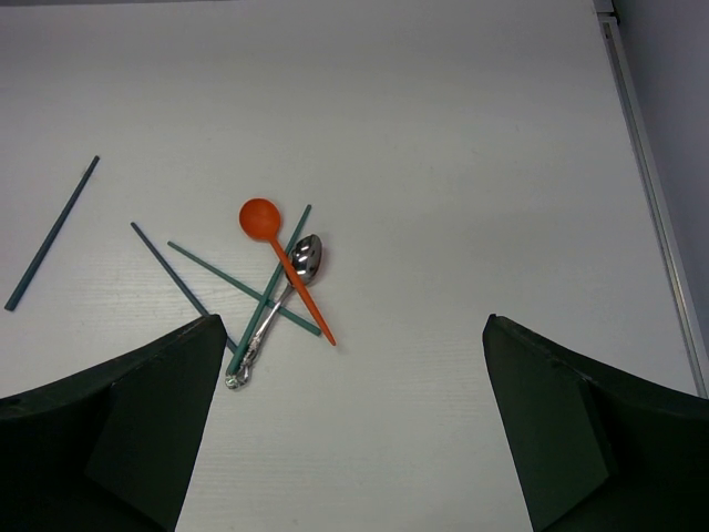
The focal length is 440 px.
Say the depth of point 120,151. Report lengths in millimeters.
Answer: 495 millimeters
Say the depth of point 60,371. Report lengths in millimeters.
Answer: 414 millimeters
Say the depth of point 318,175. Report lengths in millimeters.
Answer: 479 millimeters
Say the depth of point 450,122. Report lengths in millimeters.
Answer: 498 millimeters
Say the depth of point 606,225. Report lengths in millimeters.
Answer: 453 millimeters
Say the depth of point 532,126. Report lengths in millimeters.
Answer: 494 millimeters
